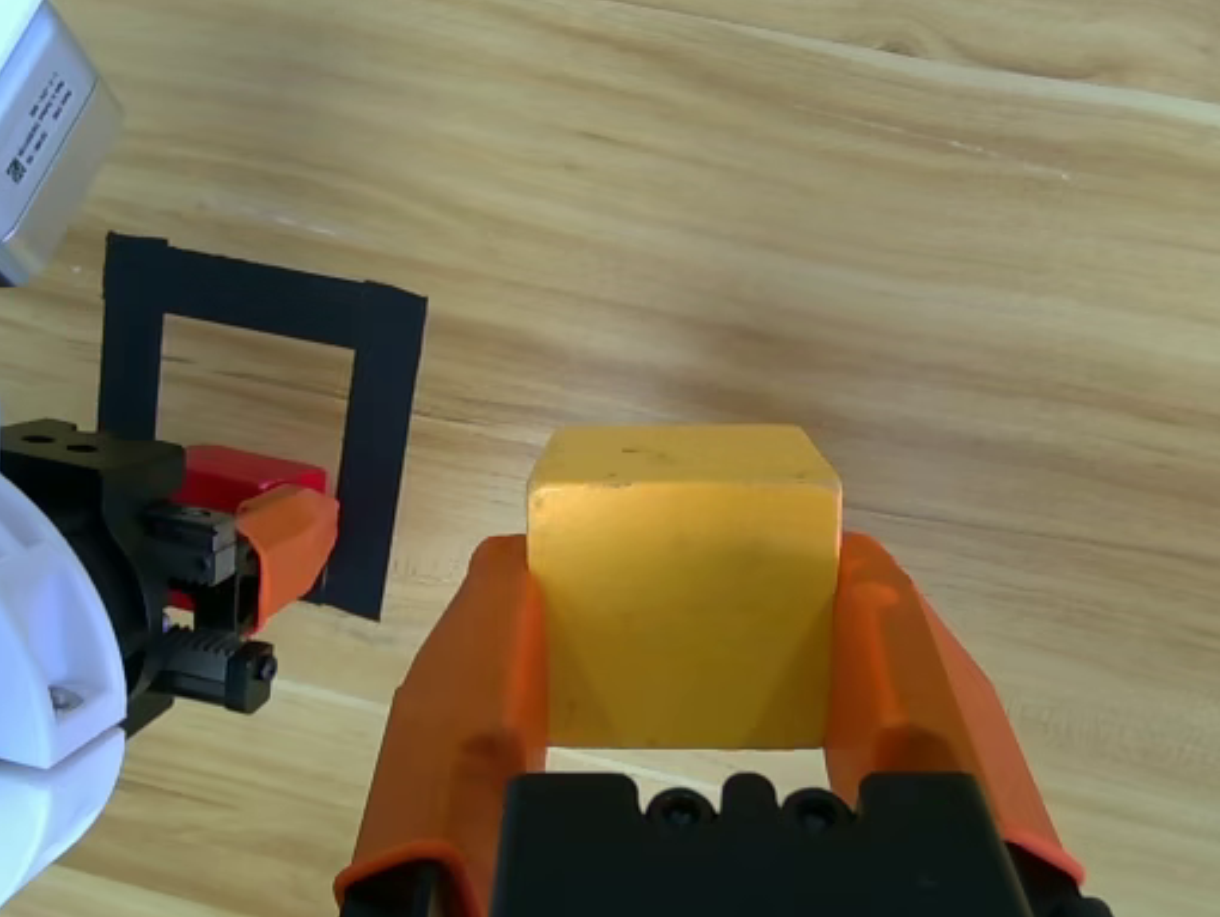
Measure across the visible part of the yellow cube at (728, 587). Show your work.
Physical size ≈ 4.0 cm
Edge pixels: (539, 587), (833, 587)
Apparent size = 833 - 539 = 294 px
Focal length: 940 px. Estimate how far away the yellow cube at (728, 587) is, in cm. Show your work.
Distance from the camera = focal length × physical size / apparent size = 940 × 4.0 / 294 = 12.8 cm
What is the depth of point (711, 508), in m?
0.125
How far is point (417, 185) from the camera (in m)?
0.268
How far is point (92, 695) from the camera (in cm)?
15.3
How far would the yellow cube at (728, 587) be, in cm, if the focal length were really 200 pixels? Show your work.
Distance from the camera = focal length × physical size / apparent size = 200 × 4.0 / 294 = 2.7 cm
